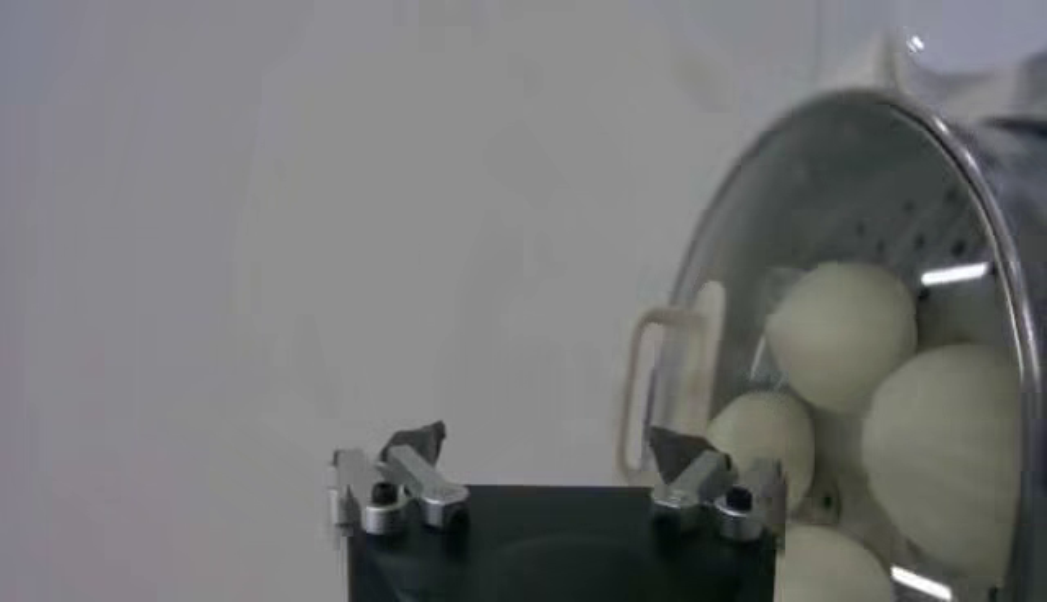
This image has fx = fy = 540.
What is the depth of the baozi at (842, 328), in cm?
25.7
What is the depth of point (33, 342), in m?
0.580
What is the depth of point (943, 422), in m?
0.182
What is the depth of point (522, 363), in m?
0.628
